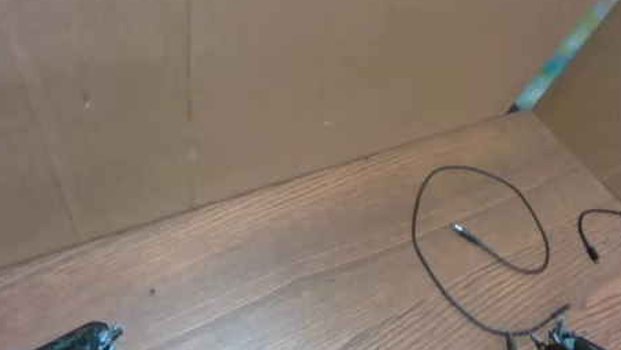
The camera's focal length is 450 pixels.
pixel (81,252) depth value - 57.5 cm
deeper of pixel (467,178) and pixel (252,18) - pixel (467,178)
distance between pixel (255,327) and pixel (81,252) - 24.1 cm
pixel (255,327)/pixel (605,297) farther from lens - pixel (605,297)
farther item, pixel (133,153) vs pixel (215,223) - pixel (215,223)
